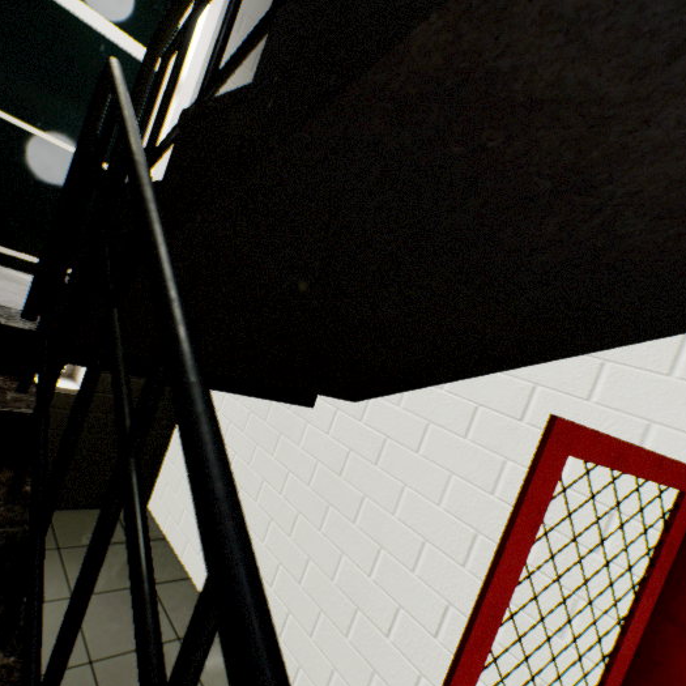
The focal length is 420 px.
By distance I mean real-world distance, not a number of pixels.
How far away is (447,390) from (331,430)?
2.55 ft

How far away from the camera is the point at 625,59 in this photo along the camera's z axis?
0.54 metres

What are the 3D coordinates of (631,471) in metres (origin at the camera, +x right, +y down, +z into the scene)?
(0.66, 0.30, 0.98)

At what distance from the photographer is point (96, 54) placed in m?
2.88

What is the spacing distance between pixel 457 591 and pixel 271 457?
56.1 inches

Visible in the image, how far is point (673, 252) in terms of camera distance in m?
0.97

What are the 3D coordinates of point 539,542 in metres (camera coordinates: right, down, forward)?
(0.75, 0.77, 1.61)

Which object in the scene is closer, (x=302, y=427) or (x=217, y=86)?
(x=217, y=86)

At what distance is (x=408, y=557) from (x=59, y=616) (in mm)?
2069

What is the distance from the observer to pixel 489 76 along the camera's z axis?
551mm

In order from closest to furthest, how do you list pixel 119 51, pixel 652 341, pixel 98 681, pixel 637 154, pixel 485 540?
pixel 637 154
pixel 652 341
pixel 485 540
pixel 98 681
pixel 119 51

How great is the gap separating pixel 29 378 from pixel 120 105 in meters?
0.85

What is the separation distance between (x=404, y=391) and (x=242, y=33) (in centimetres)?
310

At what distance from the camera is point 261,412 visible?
2.95 metres

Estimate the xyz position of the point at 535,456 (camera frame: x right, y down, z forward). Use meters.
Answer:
(0.39, 0.23, 0.85)

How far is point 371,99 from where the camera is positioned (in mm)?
574

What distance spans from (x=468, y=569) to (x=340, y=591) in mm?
753

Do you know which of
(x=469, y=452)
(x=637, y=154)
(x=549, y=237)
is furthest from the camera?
(x=469, y=452)

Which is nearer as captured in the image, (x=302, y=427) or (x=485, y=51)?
(x=485, y=51)

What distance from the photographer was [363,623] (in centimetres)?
201

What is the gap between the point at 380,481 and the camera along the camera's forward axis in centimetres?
215

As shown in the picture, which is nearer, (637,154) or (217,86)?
(637,154)

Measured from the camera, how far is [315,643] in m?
2.17
